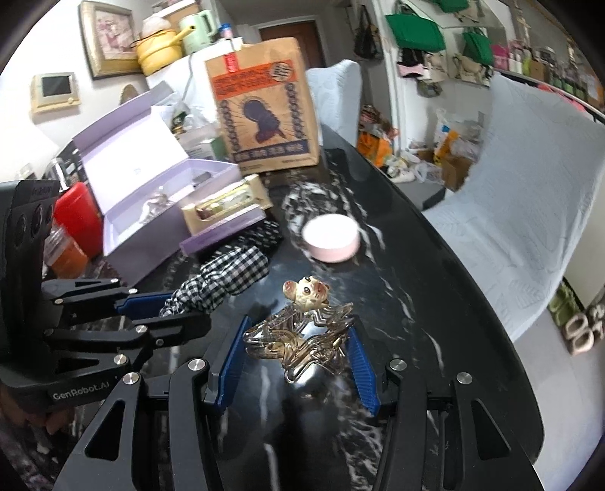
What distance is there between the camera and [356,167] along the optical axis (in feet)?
1.142

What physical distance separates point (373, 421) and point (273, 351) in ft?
0.260

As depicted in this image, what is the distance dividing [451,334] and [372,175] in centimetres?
25.9

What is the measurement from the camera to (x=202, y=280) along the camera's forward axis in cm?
14.8

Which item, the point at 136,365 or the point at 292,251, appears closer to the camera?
the point at 136,365

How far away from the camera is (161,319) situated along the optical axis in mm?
119

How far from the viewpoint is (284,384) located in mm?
141

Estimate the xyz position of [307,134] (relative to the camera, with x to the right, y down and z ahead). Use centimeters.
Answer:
(1.5, -20.3, 34.3)

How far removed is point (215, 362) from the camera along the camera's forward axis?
7.7 centimetres

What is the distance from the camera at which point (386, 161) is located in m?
1.774

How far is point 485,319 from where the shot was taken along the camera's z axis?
134 mm

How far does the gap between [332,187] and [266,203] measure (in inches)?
4.19

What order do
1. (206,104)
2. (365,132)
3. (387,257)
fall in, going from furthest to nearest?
1. (365,132)
2. (206,104)
3. (387,257)

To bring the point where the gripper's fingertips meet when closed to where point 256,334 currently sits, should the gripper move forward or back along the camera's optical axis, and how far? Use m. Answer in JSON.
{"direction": "back", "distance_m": 0.022}

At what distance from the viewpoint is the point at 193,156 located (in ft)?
1.582

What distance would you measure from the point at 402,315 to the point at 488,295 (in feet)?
1.444

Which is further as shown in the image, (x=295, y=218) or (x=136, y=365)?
(x=295, y=218)

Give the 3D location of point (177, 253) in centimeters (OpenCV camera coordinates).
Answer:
(-16.1, -0.6, 28.2)

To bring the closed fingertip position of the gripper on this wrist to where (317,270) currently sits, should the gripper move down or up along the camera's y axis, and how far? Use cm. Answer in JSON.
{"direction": "up", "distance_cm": 2.5}

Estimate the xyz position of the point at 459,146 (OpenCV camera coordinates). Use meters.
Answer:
(1.244, -0.859, 1.316)

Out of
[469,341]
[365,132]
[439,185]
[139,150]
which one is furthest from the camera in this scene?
[365,132]

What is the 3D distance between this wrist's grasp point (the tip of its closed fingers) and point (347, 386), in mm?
56

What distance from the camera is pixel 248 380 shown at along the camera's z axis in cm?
14.8

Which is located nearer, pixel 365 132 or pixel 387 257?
pixel 387 257

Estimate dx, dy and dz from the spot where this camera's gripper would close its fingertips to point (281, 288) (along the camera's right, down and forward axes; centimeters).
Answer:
(-1.5, -1.0, 7.3)

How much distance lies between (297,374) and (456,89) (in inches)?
95.97

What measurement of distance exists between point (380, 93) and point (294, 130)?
2064 millimetres
